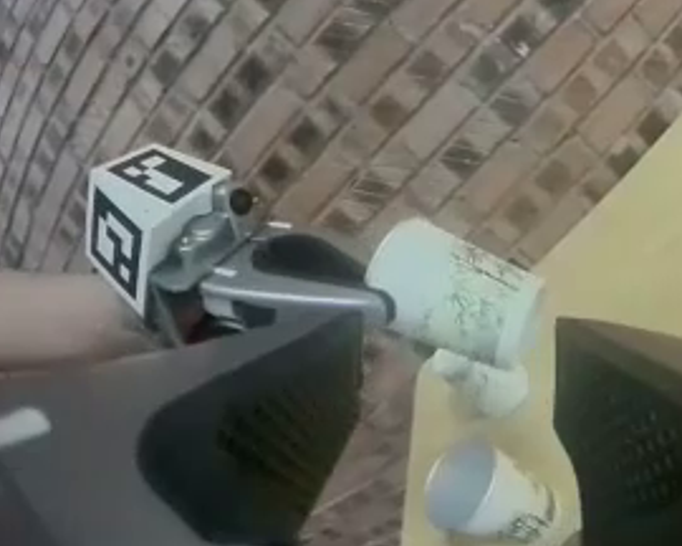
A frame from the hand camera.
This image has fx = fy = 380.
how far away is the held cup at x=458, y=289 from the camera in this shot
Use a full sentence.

In this image, the depth of the held cup at x=458, y=289 is roughly 20.5 centimetres.

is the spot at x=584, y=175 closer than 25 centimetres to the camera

No.

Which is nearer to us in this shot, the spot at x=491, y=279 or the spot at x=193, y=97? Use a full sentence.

Of the spot at x=491, y=279 and the spot at x=193, y=97, the lower depth value goes to the spot at x=491, y=279.

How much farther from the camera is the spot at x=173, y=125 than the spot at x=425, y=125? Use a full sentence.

In this image, the spot at x=173, y=125 is behind the spot at x=425, y=125 by roughly 9.7 centimetres.

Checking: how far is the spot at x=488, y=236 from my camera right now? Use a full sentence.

The camera sees the spot at x=488, y=236 at a depth of 53.4 centimetres.

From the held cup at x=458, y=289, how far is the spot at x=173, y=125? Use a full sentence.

The distance from the held cup at x=458, y=289 to the spot at x=173, y=125 is 54.9 centimetres.

